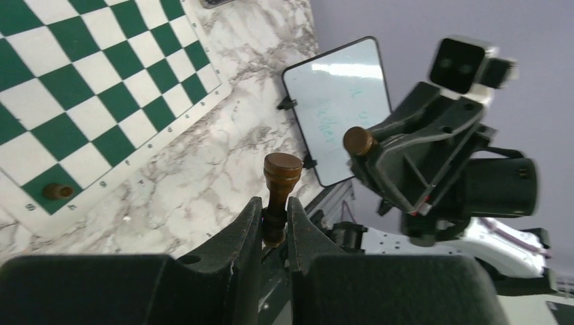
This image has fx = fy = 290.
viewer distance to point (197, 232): 43.3 cm
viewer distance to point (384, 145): 17.9 cm
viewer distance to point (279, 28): 63.9 cm
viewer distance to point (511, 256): 39.6 cm
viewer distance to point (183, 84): 41.9 cm
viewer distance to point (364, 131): 17.2 cm
